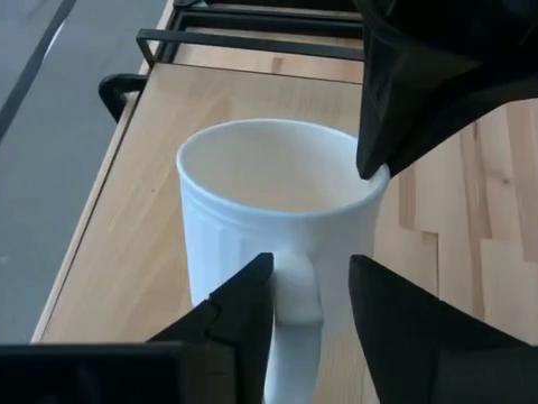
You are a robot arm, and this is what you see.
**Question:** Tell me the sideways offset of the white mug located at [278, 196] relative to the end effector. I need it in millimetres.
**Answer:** The lateral offset of the white mug located at [278, 196] from the gripper fingertips is 11 mm left.

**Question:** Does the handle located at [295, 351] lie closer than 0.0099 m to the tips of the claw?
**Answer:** no

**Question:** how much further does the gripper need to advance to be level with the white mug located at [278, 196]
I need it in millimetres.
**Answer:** Moving straight along its axis, the tool tip reaches the level of the white mug located at [278, 196] after 55 mm.

